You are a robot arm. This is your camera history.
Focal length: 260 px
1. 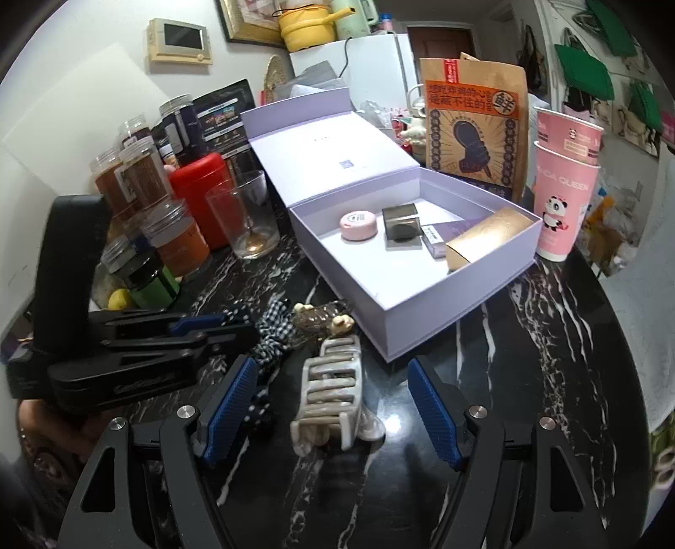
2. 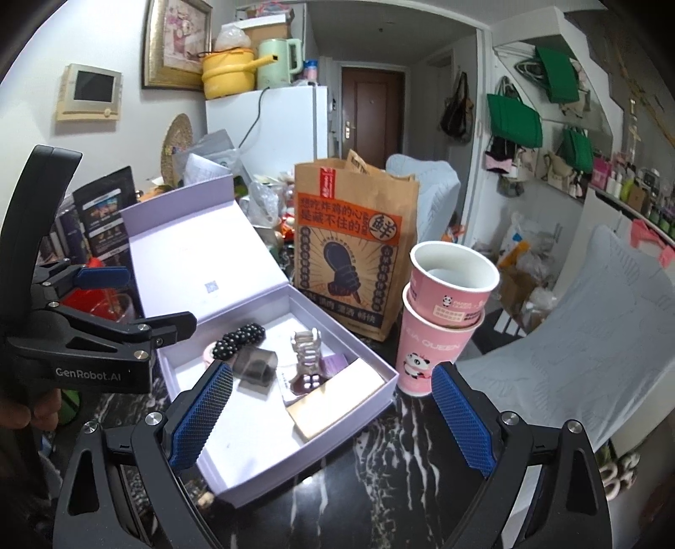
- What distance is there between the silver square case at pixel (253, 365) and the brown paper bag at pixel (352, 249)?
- A straight line from the silver square case at pixel (253, 365) to the brown paper bag at pixel (352, 249) would be 19.0cm long.
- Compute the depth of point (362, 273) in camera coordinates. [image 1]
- The distance from the camera to point (362, 273) is 28.6cm.
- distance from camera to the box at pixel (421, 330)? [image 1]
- The camera is separated from the box at pixel (421, 330) by 19.5cm.
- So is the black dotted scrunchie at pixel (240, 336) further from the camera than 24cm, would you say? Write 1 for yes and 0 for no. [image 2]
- 1
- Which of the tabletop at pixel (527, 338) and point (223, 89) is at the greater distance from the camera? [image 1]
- Of the tabletop at pixel (527, 338) and point (223, 89), the more distant from the viewpoint is point (223, 89).
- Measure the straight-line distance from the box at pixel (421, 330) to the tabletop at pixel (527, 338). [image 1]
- The distance of the box at pixel (421, 330) from the tabletop at pixel (527, 338) is about 10.4cm.
